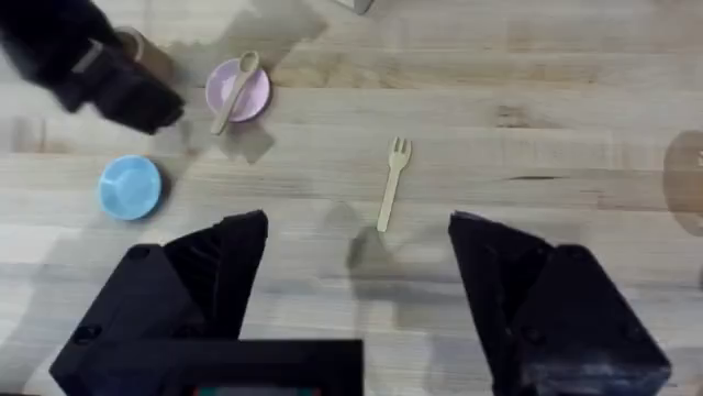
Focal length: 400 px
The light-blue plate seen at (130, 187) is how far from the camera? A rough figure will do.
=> 0.49 metres
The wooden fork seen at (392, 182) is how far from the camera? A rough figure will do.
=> 0.46 metres
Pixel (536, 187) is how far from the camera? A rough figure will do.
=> 0.45 metres
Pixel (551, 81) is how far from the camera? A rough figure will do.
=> 0.47 metres
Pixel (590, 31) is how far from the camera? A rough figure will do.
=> 0.47 metres
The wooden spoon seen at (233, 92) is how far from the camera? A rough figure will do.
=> 0.49 metres
